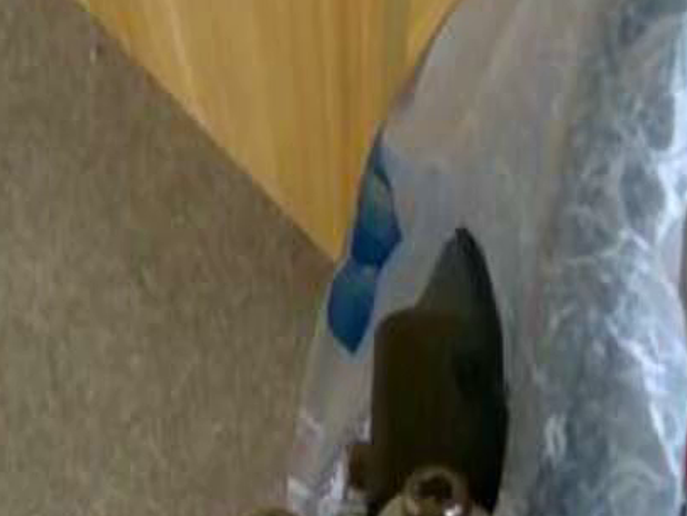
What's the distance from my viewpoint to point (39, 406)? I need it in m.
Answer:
Approx. 0.427 m.
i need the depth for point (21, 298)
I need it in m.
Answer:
Approx. 0.445 m.
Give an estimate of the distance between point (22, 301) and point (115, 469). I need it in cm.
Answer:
Approx. 8.6 cm.
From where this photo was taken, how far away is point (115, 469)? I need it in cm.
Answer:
Approx. 41.8 cm.
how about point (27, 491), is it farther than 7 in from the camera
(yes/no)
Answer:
Yes.
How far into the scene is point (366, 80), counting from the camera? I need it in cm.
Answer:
Approx. 30.5 cm.
